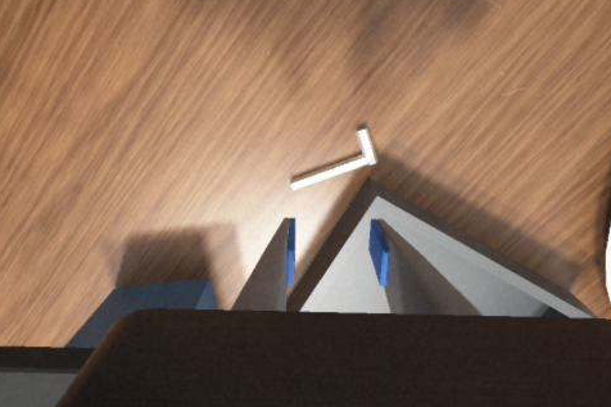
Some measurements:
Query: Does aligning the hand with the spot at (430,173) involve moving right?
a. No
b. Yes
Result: b.
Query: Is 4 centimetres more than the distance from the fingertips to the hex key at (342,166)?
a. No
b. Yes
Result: a.
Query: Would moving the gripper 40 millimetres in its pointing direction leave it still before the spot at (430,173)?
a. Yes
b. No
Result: a.
